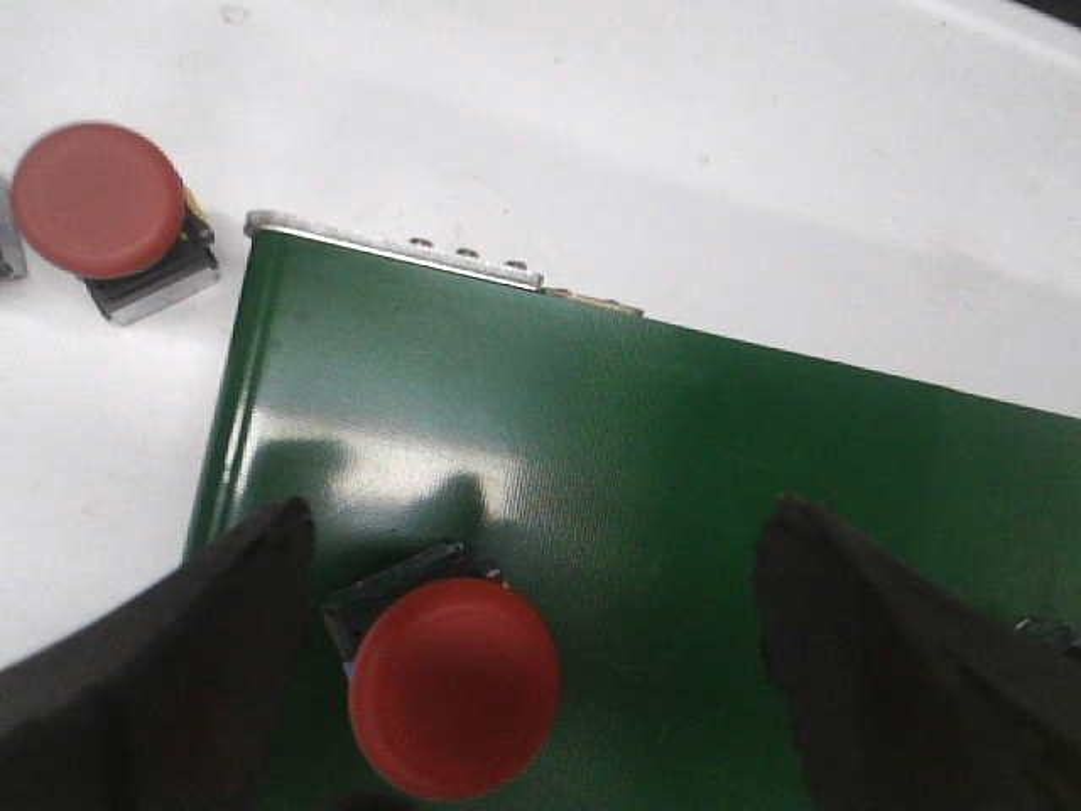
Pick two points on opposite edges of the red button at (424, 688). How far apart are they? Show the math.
True span ≈ 4.0 cm
Endpoints: (348, 688), (561, 688)
Span in the image = 561 − 348 = 213 px
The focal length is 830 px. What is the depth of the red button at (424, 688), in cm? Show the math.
Depth = focal length × true span ÷ span in the image = 830 × 4.0 ÷ 213 = 15.6 cm
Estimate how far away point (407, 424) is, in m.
0.22
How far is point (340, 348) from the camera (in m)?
0.22
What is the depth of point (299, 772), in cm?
20.7
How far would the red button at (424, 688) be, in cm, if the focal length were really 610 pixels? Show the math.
Depth = focal length × true span ÷ span in the image = 610 × 4.0 ÷ 213 = 11.5 cm
